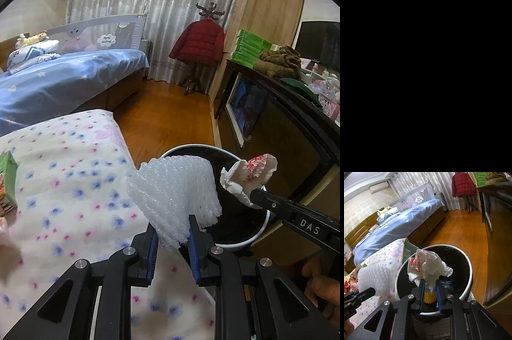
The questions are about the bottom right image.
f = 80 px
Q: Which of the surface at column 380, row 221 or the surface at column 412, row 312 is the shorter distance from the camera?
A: surface at column 412, row 312
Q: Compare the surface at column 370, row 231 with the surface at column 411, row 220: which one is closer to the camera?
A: surface at column 411, row 220
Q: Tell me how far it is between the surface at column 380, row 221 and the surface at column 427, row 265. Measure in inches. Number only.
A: 71.6
